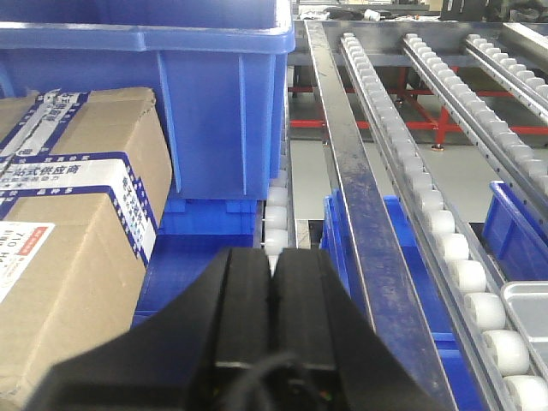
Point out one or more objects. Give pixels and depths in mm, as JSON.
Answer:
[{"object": "taped cardboard box", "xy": [68, 249], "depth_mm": 225}, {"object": "big blue bin", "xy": [172, 93], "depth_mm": 337}]

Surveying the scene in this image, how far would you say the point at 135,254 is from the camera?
0.296 m

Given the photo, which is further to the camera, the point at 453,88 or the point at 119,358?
the point at 453,88

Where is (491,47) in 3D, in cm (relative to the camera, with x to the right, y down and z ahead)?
(43.4, -26.6, 80.7)

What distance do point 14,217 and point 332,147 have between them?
317 millimetres

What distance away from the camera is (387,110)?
0.711 m

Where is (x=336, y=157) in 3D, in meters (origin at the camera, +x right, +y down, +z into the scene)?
(0.078, -0.032, 0.448)

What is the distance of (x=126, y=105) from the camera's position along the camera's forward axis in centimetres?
32.3

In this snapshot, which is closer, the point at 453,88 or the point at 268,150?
the point at 268,150

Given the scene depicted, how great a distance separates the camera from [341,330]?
0.083 meters

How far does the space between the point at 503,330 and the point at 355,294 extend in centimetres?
11.4

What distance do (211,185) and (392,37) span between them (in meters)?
0.551

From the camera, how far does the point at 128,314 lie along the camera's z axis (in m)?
0.281

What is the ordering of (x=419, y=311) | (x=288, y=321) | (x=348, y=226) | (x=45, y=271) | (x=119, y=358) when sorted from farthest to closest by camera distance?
1. (x=348, y=226)
2. (x=419, y=311)
3. (x=45, y=271)
4. (x=288, y=321)
5. (x=119, y=358)

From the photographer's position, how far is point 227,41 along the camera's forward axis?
1.008 feet

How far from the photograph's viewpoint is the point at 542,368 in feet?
0.796

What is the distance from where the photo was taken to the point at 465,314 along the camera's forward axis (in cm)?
33.8

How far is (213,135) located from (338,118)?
0.229 m
